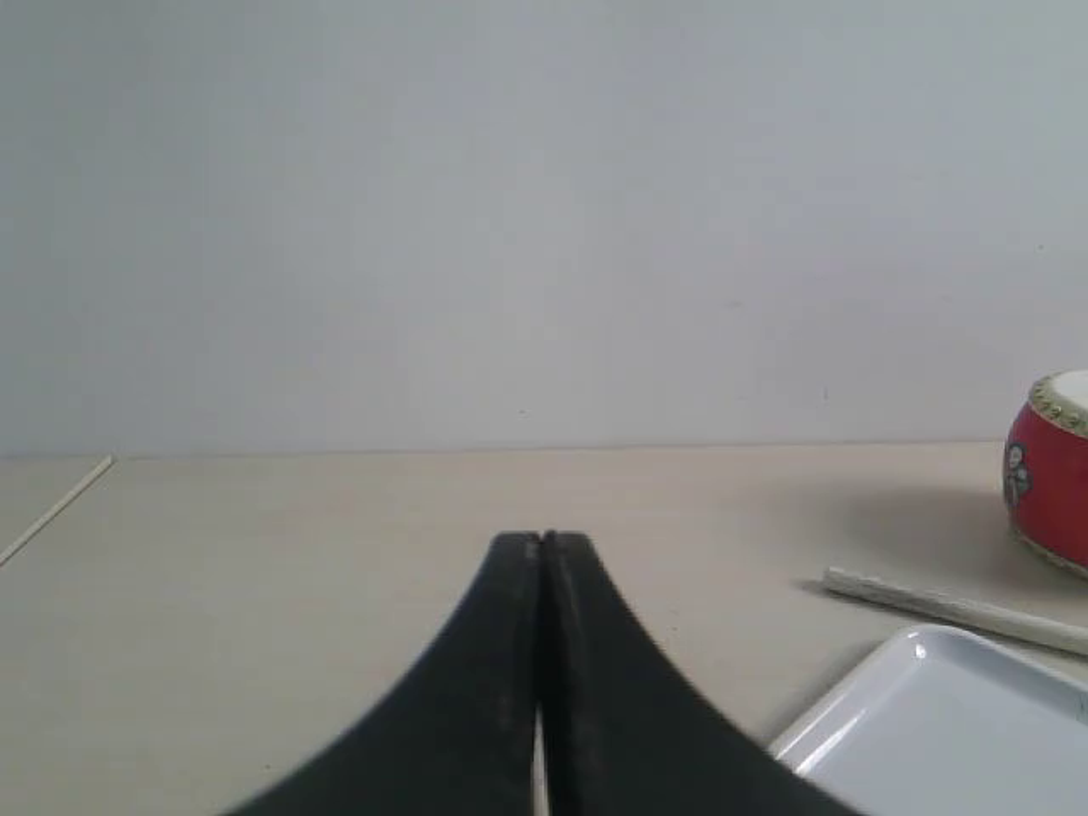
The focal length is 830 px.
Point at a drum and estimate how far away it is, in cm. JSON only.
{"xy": [1048, 437], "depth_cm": 51.7}
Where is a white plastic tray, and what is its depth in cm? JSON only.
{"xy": [946, 723], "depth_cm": 40.7}
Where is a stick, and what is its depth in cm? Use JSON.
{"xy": [1037, 629], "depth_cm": 47.4}
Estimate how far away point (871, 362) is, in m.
0.692
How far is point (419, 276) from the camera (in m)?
0.664
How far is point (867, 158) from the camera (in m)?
0.630
